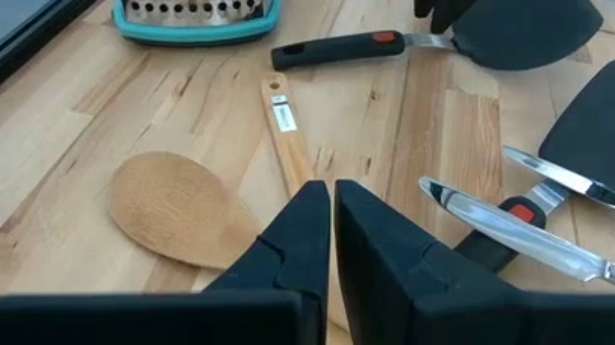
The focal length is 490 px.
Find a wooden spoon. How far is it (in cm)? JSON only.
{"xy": [199, 203], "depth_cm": 31.3}
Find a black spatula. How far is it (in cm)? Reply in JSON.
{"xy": [514, 20], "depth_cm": 45.1}
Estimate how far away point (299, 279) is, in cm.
6.3
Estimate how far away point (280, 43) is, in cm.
46.2
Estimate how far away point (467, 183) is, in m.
0.34
